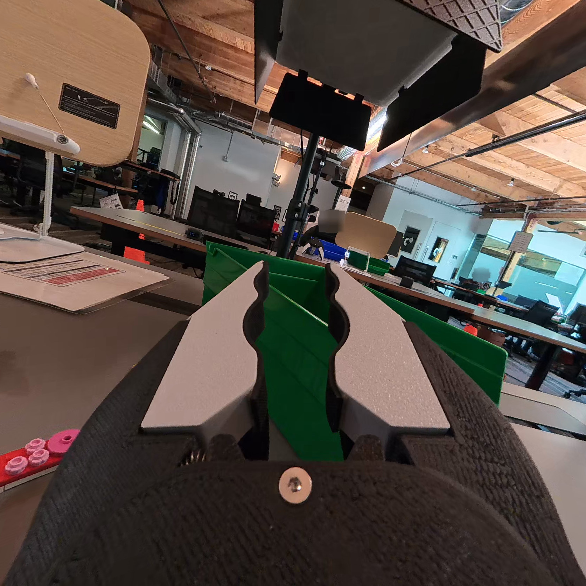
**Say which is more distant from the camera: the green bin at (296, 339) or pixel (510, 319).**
pixel (510, 319)

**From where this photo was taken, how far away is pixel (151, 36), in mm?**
around 4754 mm

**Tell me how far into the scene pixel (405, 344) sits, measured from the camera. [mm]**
around 85 mm

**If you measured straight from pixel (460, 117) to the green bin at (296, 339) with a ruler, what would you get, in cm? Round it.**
around 372 cm

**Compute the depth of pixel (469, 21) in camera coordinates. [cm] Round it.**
around 22 cm

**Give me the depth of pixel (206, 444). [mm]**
around 65 mm

